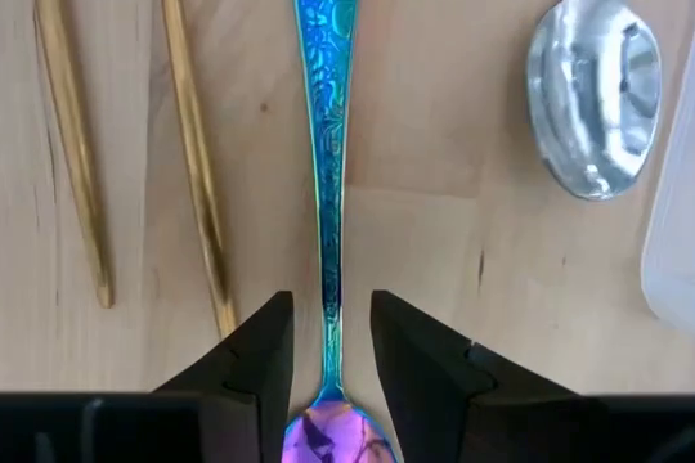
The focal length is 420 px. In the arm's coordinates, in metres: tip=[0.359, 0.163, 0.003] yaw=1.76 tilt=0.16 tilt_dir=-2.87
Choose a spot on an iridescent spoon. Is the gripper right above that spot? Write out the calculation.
Iridescent spoon: at (322, 167)
Going straight down, the gripper lands at: (339, 294)
Gap right in the picture ≈ -0.005 m
Gap up in the picture ≈ 0.036 m
Picture right, in the arm's axes = (cos(yaw), sin(yaw)) = (cos(1.76), sin(1.76)) = (-0.188, 0.982)
Picture up, in the arm's axes = (-sin(yaw), cos(yaw)) = (-0.982, -0.188)
Move = gap right × picture right + gap up × picture up = -0.005 × (-0.188, 0.982) + 0.036 × (-0.982, -0.188) = (-0.034, -0.012) m
Target = tip + move = (0.359, 0.163) + (-0.034, -0.012) = (0.325, 0.151) m
Distance to move = √((-0.034)² + (-0.012)²) = 0.036 m
Lined up (within 0.02 m)? 0.036 ≥ 0.02, so no
